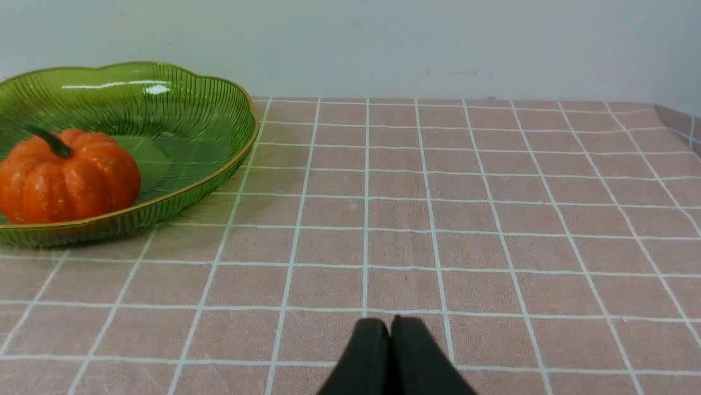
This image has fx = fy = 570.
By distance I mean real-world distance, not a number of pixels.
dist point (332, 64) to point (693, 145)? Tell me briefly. Best guess: 13.6 in.
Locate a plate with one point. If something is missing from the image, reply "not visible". (207, 133)
